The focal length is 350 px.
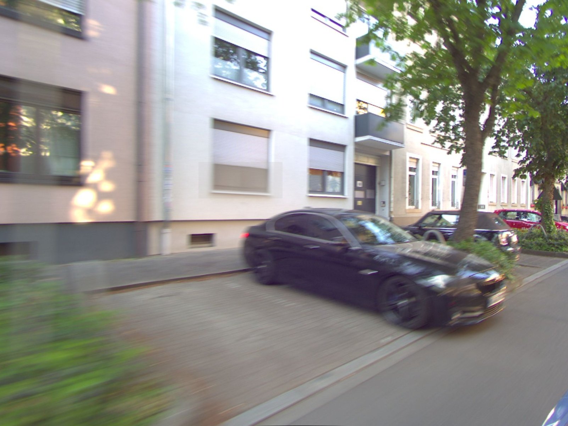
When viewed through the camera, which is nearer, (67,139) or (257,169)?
(67,139)

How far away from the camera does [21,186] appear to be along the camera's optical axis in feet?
23.2

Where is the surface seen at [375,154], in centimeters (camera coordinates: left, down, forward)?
(-416, -252, 1567)

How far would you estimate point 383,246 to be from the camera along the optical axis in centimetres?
476

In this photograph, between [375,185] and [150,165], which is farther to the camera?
[375,185]

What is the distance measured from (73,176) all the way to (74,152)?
0.64m

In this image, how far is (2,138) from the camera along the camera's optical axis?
11379mm

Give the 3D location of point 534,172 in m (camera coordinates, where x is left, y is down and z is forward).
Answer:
(-9.09, -1.42, 12.32)

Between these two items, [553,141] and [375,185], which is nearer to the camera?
[553,141]

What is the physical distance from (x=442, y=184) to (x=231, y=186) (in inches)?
530

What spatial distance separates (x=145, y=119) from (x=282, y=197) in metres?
4.59

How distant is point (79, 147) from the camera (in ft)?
25.6

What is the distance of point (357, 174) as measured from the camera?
15.0 meters

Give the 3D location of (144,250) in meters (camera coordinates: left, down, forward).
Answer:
(3.32, 0.85, 8.60)

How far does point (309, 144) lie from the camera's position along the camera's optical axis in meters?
12.3

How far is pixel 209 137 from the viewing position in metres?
9.65

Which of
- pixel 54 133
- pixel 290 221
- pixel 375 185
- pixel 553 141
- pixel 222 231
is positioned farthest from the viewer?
pixel 375 185

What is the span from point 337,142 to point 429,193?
295 inches

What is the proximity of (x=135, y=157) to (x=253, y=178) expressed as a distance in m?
3.58

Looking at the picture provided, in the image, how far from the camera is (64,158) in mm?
8012

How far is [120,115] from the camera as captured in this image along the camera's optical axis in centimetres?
817

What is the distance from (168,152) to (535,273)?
9074 mm

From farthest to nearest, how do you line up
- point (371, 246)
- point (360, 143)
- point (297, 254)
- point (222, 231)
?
point (360, 143) → point (222, 231) → point (297, 254) → point (371, 246)
